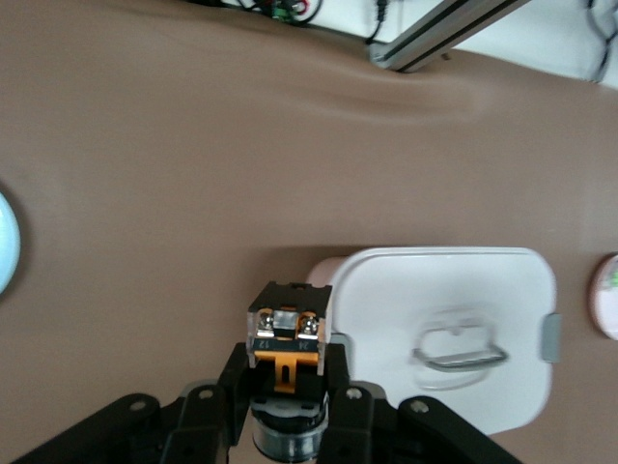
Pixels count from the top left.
Which is farther away in this picture, the spot at (593, 251) or the spot at (35, 141)?
the spot at (593, 251)
Which is farther away in this picture, the spot at (559, 80) or the spot at (254, 165)?
the spot at (559, 80)
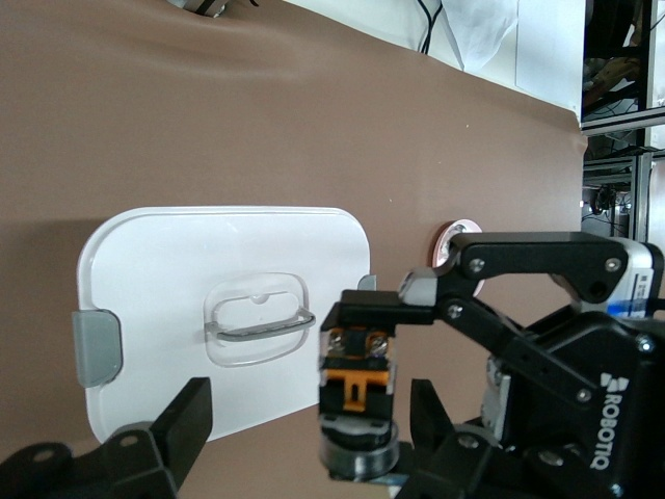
Which is farther away in this picture, the spot at (432, 421) or the spot at (201, 444)?
the spot at (201, 444)
Which is farther away in this picture, the spot at (25, 237) or the spot at (531, 204)?
the spot at (531, 204)
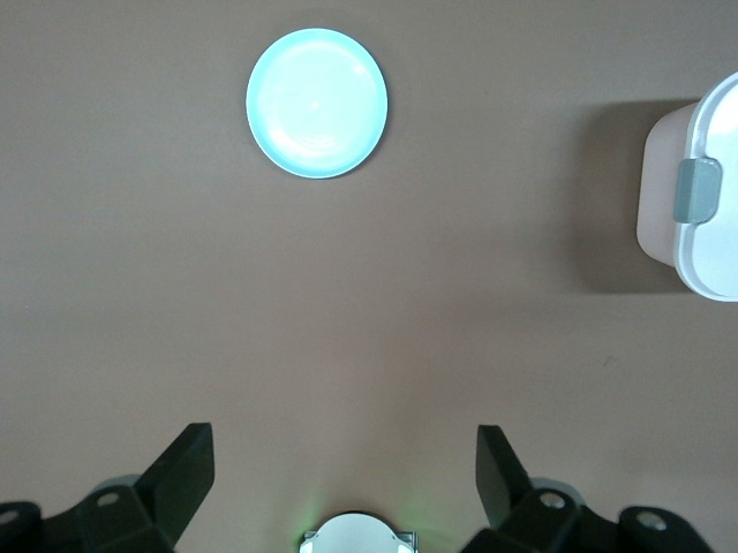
Which is farther away in this picture, the spot at (330, 24) or the spot at (111, 298)?
the spot at (111, 298)
Which is farther away in this picture, the spot at (549, 184) or the spot at (326, 483)?
the spot at (326, 483)
